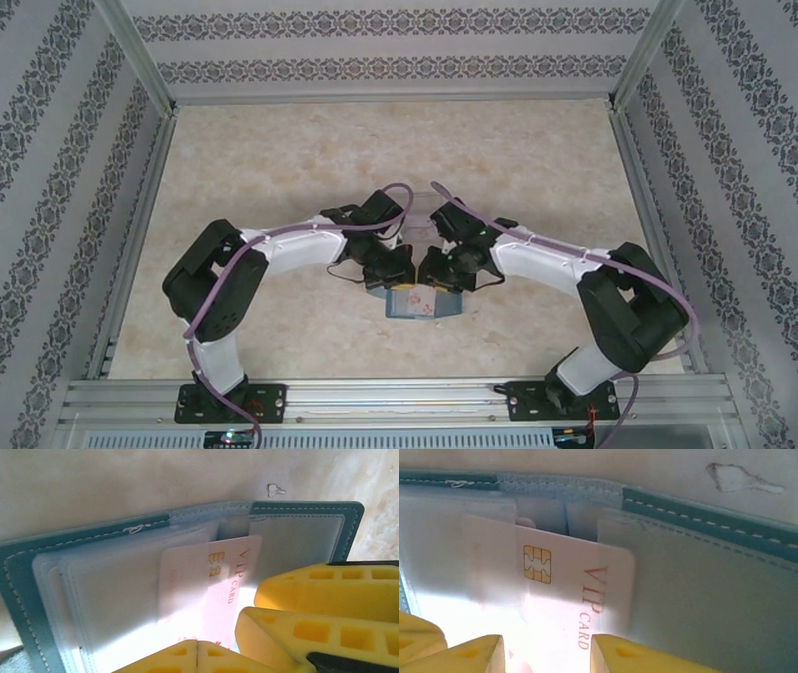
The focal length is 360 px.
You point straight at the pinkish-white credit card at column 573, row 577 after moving 0.7 centimeters right and 1.2 centimeters up.
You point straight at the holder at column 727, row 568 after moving 4.3 centimeters right and 2.4 centimeters up.
